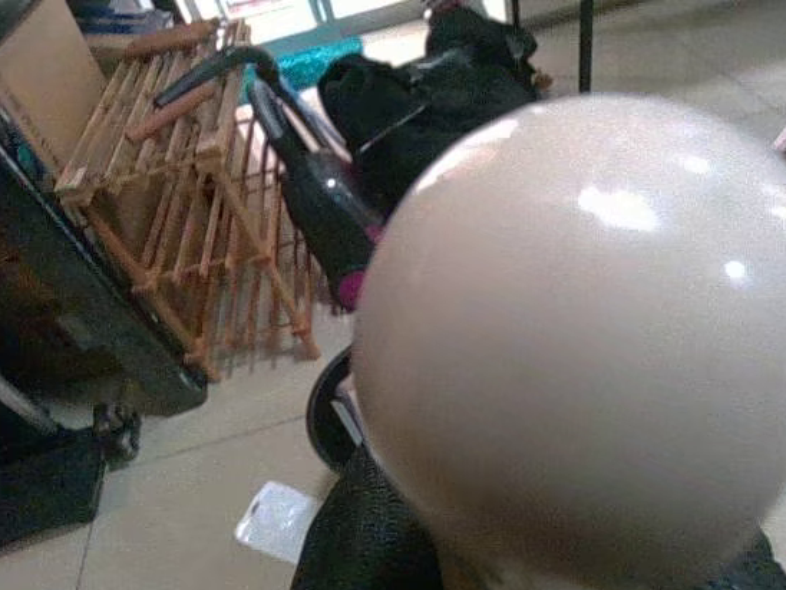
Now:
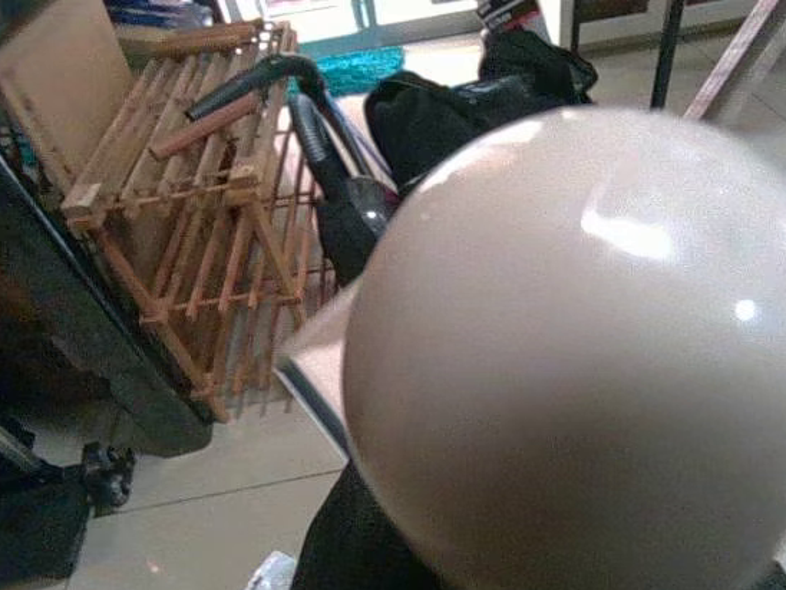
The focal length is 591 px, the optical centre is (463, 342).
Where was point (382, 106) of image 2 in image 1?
[332, 85]
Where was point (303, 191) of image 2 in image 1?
[268, 168]
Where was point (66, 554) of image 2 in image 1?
[88, 503]
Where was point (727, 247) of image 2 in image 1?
on the gripper
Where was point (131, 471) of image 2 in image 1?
[138, 430]
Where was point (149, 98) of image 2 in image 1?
[122, 95]
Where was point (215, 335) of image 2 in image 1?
[202, 301]
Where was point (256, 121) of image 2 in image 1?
[217, 104]
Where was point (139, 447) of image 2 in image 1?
[143, 409]
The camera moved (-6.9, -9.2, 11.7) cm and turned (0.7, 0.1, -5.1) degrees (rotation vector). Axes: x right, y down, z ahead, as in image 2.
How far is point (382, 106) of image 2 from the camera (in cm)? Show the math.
Same point in image 1: (332, 85)
Lens distortion: small
Corrected for the turn = (332, 85) rotated by (-0.7, -0.1, 5.1) degrees = (355, 83)
Disparity in x = 355 − 382 = -27 px
Pixels from centre = 355 − 463 = -108 px
Depth = (focal length × move right − pixels from centre × move ahead) ÷ disparity = (591 × (-6.9) − (-108) × 11.7) ÷ (-27) = (-4077.9 − (-1263.6)) ÷ (-27) = -2814.3 ÷ (-27) = 104.2 cm
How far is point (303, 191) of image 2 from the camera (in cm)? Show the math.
Same point in image 1: (268, 168)
Lens distortion: small
Corrected for the turn = (268, 168) rotated by (-0.7, -0.1, 5.1) degrees = (283, 159)
Disparity in y = 159 − 191 = -32 px
Pixels from centre = 159 − 342 = -183 px
Depth = (focal length × move down − pixels from centre × move ahead) ÷ disparity = (591 × (-9.2) − (-183) × 11.7) ÷ (-32) = (-5437.2 − (-2141.1)) ÷ (-32) = -3296.1 ÷ (-32) = 103.0 cm
